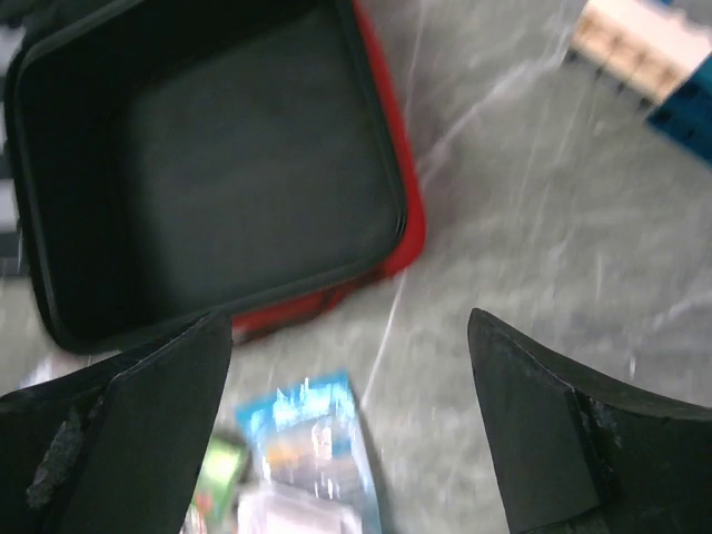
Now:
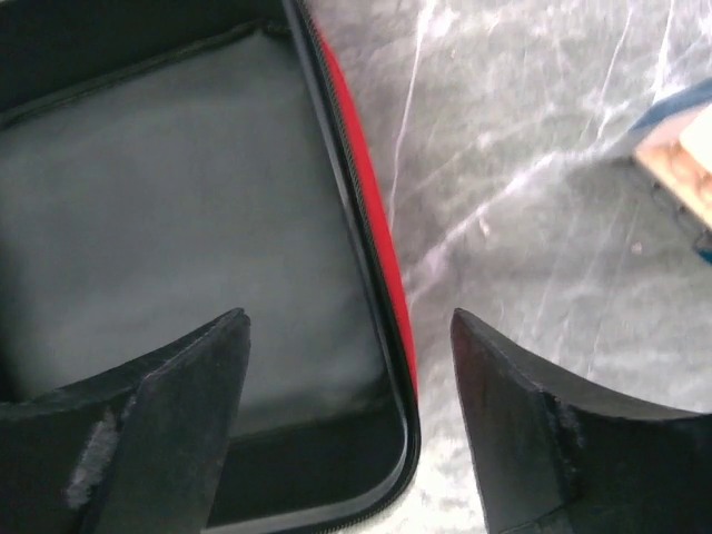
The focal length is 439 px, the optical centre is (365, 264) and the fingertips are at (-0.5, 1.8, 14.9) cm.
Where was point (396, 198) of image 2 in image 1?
[411, 107]
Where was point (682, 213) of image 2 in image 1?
[622, 90]
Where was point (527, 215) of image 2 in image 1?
[508, 111]
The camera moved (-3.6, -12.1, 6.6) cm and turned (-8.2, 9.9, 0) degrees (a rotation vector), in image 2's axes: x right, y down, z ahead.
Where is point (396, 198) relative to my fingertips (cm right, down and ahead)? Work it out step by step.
Match in image 1: (411, 107)
Lens distortion: small
Corrected for the turn = (411, 107) rotated by (8.2, -9.9, 0) degrees = (335, 32)
Parallax in y = 32 - 198 = -166 px
Pixels from centre = 32 - 264 = -232 px
Depth = (focal length * move down - pixels from centre * move ahead) / parallax = (439 * (-12.1) - (-232) * 6.6) / (-166) = (-5311.9 - (-1531.2)) / (-166) = -3780.7 / (-166) = 22.8 cm
Right of the camera = (x - centre x) * depth / focal length = (396 - 365) * 22.8 / 439 = 1.6 cm
Down from the camera = (y - centre y) * depth / focal length = (198 - 264) * 22.8 / 439 = -3.4 cm
Offset = (right, down, depth) - fingertips = (1.6, -3.4, 22.8) - (-0.5, 1.8, 14.9) = (2.1, -5.2, 7.9) cm
Between the fingers? no
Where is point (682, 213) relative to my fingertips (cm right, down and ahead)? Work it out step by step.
Match in image 1: (622, 90)
Lens distortion: small
Corrected for the turn = (622, 90) rotated by (8.2, -9.9, 0) degrees = (542, 31)
Parallax in y = 31 - 213 = -182 px
Pixels from centre = 31 - 264 = -233 px
Depth = (focal length * move down - pixels from centre * move ahead) / parallax = (439 * (-12.1) - (-233) * 6.6) / (-182) = (-5311.9 - (-1537.8)) / (-182) = -3774.1 / (-182) = 20.7 cm
Right of the camera: about 15.2 cm
Down from the camera: about -2.5 cm
Offset = (right, down, depth) - fingertips = (15.2, -2.5, 20.7) - (-0.5, 1.8, 14.9) = (15.7, -4.3, 5.8) cm
Between the fingers? no
